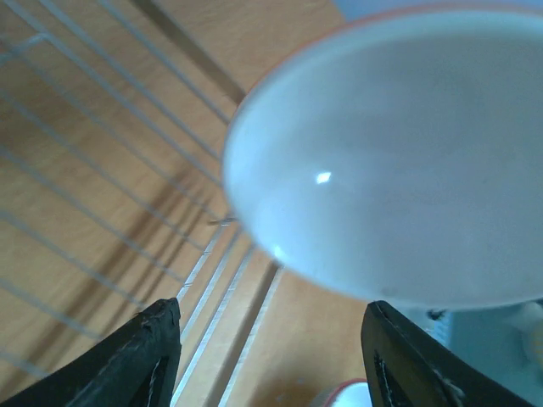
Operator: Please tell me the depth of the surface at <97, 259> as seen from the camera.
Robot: 24 cm.
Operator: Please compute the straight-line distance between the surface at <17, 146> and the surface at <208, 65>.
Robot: 20 cm.
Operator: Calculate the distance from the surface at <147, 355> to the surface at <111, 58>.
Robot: 29 cm.
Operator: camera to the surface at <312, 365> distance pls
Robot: 33 cm.
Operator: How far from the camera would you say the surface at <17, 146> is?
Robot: 23 cm.
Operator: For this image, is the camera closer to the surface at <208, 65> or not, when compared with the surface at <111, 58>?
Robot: No.
